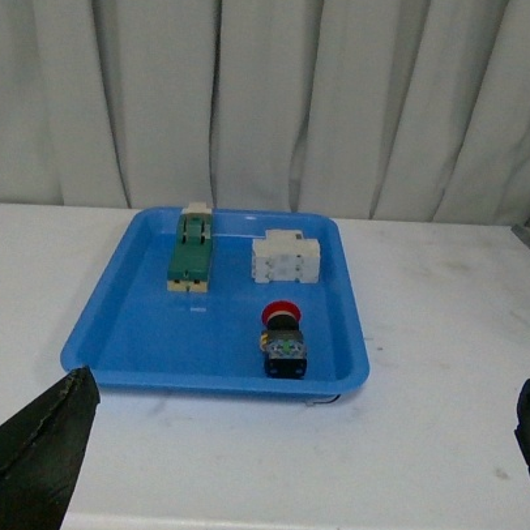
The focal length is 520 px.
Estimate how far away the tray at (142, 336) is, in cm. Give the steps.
Physical size ≈ 26.2 cm
Edges: (92, 294), (355, 309)
Apparent size = sqrt((355 - 92)^2 + (309 - 294)^2) = 263 px
Depth = focal length * physical size / apparent size = 520 * 26.2 / 263 = 51.8 cm
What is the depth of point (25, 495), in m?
0.08
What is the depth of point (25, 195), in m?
0.74
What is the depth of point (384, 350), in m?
0.51
